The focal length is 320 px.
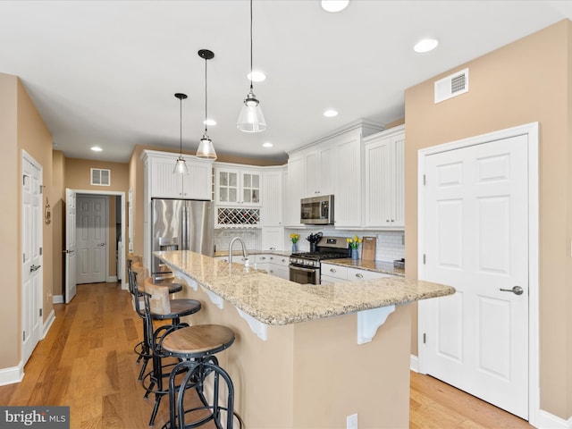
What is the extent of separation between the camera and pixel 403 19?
2105 millimetres

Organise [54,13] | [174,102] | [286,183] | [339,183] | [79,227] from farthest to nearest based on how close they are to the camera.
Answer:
[79,227] > [286,183] > [339,183] > [174,102] > [54,13]

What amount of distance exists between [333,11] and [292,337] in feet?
6.31

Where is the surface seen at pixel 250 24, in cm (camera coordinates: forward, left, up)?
(212, 23, 126)

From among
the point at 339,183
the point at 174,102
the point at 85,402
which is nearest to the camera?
the point at 85,402

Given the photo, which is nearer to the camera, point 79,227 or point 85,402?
point 85,402

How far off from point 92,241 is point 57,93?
531cm

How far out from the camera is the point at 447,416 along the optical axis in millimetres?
2340

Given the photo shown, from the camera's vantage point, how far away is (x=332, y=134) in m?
4.68

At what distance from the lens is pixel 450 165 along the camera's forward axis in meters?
2.80

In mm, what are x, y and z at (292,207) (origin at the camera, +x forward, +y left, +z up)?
(5668, -119, 119)

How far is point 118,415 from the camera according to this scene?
2.37 m

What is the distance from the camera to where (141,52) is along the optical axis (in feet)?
8.22

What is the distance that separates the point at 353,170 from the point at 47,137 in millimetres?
4349

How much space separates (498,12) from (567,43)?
52cm

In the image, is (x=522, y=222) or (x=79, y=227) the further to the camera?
(x=79, y=227)

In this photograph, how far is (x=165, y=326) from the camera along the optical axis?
276cm

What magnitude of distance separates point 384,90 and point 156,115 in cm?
270

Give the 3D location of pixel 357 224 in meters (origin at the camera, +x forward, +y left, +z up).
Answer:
(4.23, -0.95, -0.14)

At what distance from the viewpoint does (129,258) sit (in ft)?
11.7

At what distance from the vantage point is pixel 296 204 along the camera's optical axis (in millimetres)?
5547

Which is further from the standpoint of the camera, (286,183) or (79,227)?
(79,227)

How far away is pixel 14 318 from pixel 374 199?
3919 millimetres
